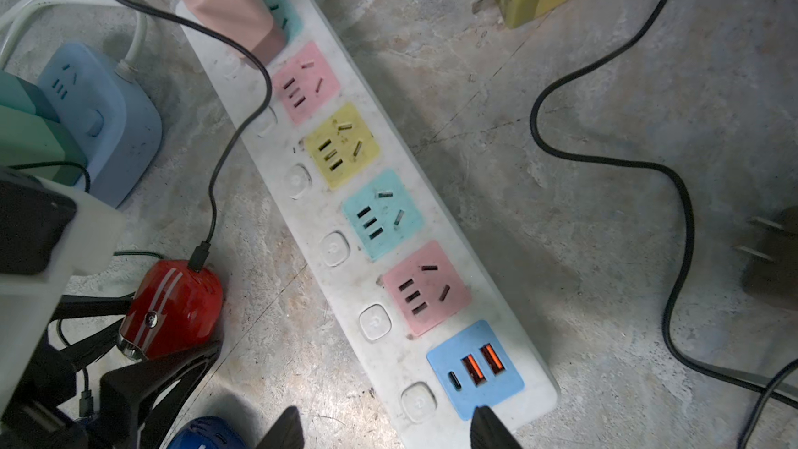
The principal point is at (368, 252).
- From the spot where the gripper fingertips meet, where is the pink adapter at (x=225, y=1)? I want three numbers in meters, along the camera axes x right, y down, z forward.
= (-0.074, -0.160, 0.051)
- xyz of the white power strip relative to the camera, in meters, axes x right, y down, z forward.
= (-0.004, -0.012, 0.164)
